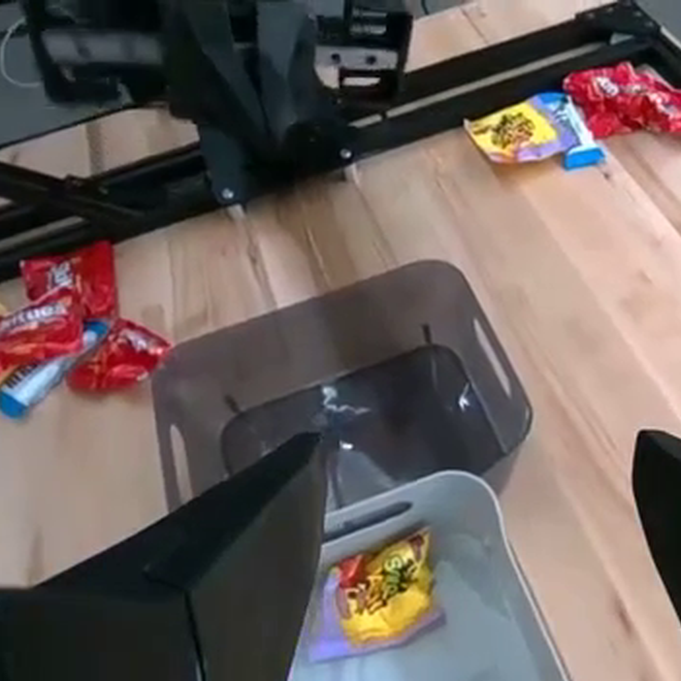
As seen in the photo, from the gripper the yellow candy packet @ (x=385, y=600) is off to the left.
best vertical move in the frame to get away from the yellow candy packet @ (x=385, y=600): up
